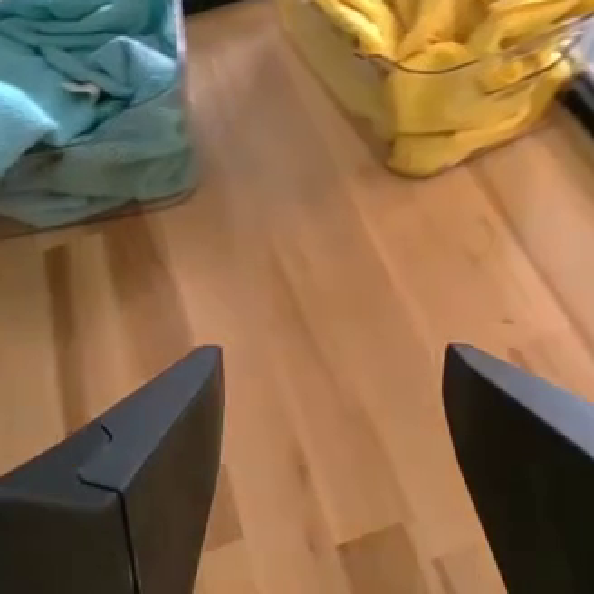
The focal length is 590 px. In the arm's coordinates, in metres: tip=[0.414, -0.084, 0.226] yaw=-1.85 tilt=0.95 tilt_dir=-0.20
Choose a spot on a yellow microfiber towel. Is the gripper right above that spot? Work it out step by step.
Yellow microfiber towel: pixel (459, 11)
Going straight down, the gripper lands at: (356, 553)
Gap right in the picture ≈ 0.081 m
Gap up in the picture ≈ 0.284 m
Picture right, in the arm's axes = (cos(yaw), sin(yaw)) = (cos(-1.85), sin(-1.85)) = (-0.276, -0.961)
Picture up, in the arm's axes = (-sin(yaw), cos(yaw)) = (0.961, -0.276)
Move = gap right × picture right + gap up × picture up = 0.081 × (-0.276, -0.961) + 0.284 × (0.961, -0.276) = (0.251, -0.156) m
Target = tip + move = (0.414, -0.084) + (0.251, -0.156) = (0.665, -0.240) m
Length of the move = √(0.251² + (-0.156)²) = 0.296 m
Lined up (within 0.02 m)? 0.296 ≥ 0.02, so no
